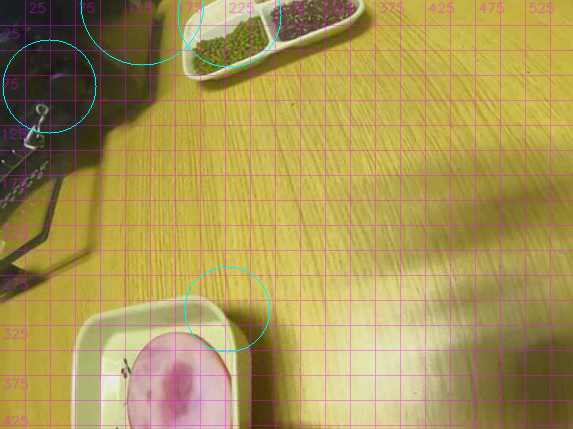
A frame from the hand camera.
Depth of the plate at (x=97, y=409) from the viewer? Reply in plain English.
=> The distance between the camera and the plate at (x=97, y=409) comes out to 17.3 cm.
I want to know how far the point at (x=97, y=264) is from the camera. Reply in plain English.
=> From the viewpoint of this photo, the point at (x=97, y=264) is 25.8 cm away.
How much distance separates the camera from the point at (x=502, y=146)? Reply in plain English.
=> In this image, the depth of the point at (x=502, y=146) is roughly 16.1 cm.
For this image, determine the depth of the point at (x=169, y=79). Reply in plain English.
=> The point at (x=169, y=79) is at a depth of 32.2 cm.
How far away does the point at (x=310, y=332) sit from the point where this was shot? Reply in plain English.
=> Seen from the camera, the point at (x=310, y=332) lies at a depth of 16.3 cm.
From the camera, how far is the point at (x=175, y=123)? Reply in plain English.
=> Measured from the camera, the point at (x=175, y=123) is 28.3 cm away.
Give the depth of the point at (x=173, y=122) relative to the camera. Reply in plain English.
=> The range from the camera to the point at (x=173, y=122) is 28.6 cm.
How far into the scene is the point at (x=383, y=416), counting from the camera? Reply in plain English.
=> From the lens, the point at (x=383, y=416) is about 13.1 cm away.
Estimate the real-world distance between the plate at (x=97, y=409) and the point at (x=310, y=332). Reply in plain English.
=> Taking depth into account, the plate at (x=97, y=409) and the point at (x=310, y=332) are 13.9 cm apart.
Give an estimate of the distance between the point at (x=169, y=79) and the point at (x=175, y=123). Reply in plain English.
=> Taking depth into account, the point at (x=169, y=79) and the point at (x=175, y=123) are 7.7 cm apart.
